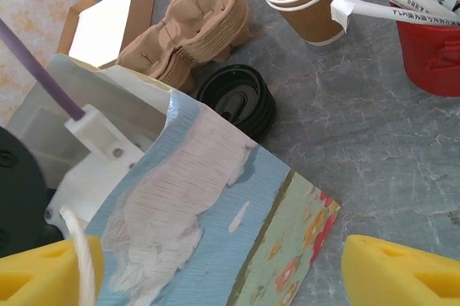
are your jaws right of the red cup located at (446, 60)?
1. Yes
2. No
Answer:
2. No
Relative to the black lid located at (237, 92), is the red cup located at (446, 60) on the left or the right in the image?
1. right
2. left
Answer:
1. right
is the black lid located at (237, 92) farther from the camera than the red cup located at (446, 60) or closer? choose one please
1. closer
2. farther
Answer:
2. farther
